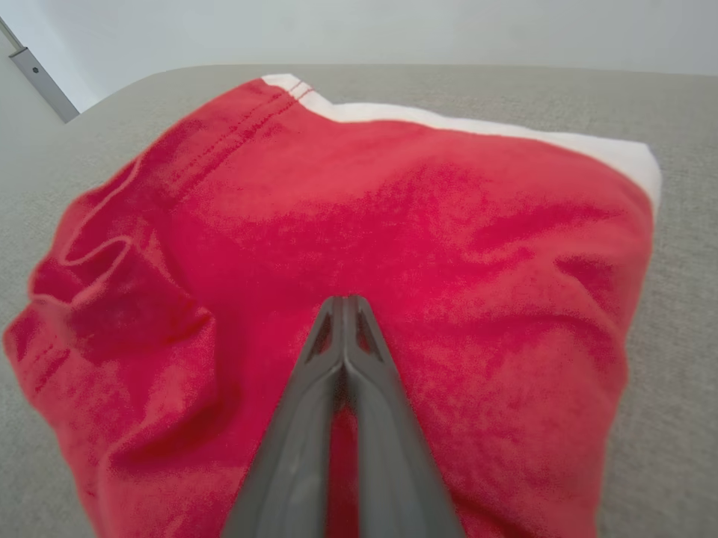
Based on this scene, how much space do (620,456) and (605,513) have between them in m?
0.02

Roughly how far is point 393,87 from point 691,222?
0.21 m

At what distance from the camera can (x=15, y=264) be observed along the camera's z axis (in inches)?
9.89

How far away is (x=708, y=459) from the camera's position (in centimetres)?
8.9

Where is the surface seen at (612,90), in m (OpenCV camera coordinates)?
(0.150, -0.106, 0.223)

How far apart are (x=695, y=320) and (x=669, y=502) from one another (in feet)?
0.19

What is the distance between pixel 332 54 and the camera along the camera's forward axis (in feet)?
1.71

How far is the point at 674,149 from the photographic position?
0.559 feet

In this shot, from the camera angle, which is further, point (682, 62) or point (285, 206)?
point (682, 62)

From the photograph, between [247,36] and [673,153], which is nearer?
[673,153]

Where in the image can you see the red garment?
(403, 208)

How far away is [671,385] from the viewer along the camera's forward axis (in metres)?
0.10

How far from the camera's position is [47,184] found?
0.33m

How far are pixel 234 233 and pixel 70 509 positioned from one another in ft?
0.39

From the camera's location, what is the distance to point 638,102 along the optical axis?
20.6 cm

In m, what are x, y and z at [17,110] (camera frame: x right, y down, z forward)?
(-0.773, -0.361, 0.830)

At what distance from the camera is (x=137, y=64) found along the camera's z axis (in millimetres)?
727

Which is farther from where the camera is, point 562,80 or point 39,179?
point 39,179
